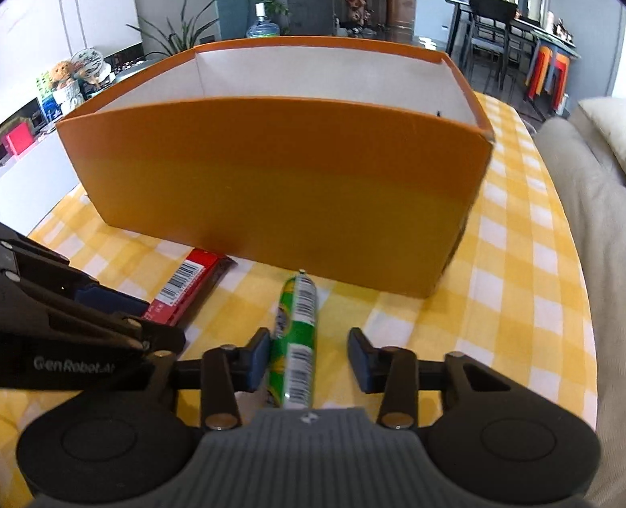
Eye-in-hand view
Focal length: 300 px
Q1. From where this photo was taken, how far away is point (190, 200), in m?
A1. 0.173 m.

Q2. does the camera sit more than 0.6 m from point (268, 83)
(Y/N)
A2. N.

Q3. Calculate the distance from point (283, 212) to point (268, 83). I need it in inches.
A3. 8.9 in.

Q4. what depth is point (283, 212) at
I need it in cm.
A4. 15.8 cm.

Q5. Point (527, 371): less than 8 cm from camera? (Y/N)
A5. N.

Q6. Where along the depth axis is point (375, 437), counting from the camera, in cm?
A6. 4.9 cm.

